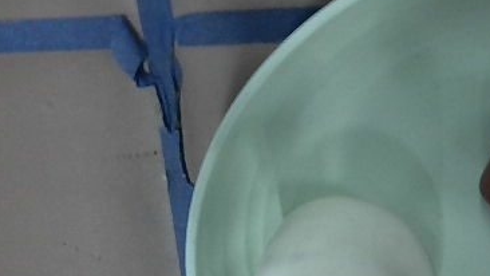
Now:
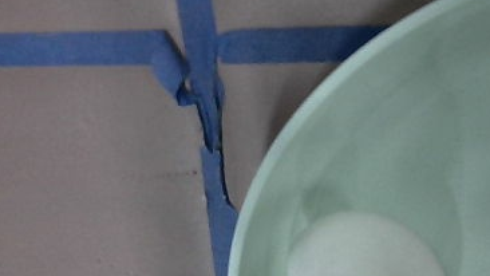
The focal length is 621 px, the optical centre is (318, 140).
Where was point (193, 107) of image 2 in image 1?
[152, 89]
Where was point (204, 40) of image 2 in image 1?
[161, 24]
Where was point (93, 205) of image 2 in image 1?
[58, 189]
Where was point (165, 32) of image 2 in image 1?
[123, 17]
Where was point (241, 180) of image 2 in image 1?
[199, 157]
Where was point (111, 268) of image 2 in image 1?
[77, 251]
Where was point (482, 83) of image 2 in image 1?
[423, 59]
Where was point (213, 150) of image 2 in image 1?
[172, 130]
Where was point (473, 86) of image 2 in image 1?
[415, 61]
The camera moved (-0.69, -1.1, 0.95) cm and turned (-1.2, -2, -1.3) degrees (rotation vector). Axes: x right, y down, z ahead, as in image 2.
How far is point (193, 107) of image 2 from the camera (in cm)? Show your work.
Same point in image 1: (152, 89)
Lens distortion: small
With the camera's turn undone = (152, 89) rotated by (1.2, 2, 1.3) degrees = (176, 73)
Shift in y = 73 - 107 = -34 px
Pixels from centre = 73 - 140 = -67 px
Depth = (focal length * move down - pixels from centre * move ahead) / shift = (621 * (-1.1) - (-67) * 0.95) / (-34) = (-683.1 - (-63.65)) / (-34) = -619.45 / (-34) = 18.2 cm
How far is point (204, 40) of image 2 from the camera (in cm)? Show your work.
Same point in image 1: (161, 24)
Lens distortion: small
With the camera's turn undone = (161, 24) rotated by (1.2, 2, 1.3) degrees = (186, 8)
Shift in y = 8 - 40 = -32 px
Pixels from centre = 8 - 140 = -132 px
Depth = (focal length * move down - pixels from centre * move ahead) / shift = (621 * (-1.1) - (-132) * 0.95) / (-32) = (-683.1 - (-125.4)) / (-32) = -557.7 / (-32) = 17.4 cm
